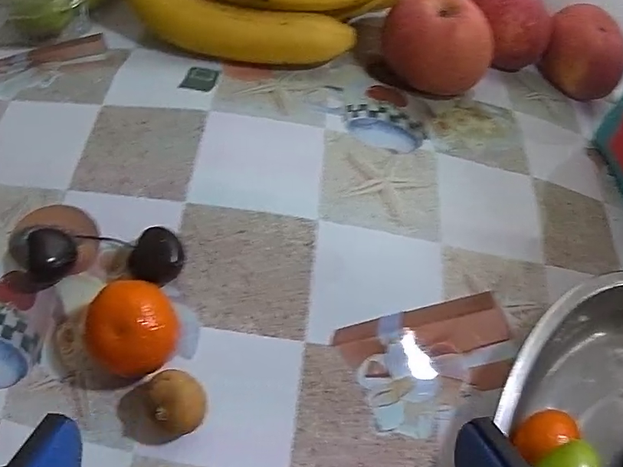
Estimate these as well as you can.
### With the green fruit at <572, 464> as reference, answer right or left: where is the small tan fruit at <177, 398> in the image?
left

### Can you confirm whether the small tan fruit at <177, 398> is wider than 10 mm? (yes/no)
yes

